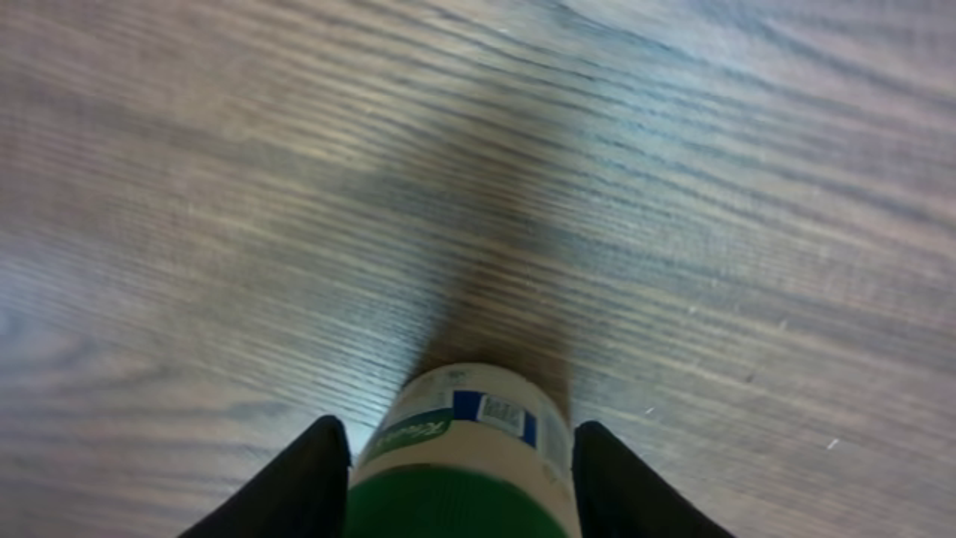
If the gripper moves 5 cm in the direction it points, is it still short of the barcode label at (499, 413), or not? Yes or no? No
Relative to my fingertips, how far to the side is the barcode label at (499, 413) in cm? Approximately 0.7 cm right.
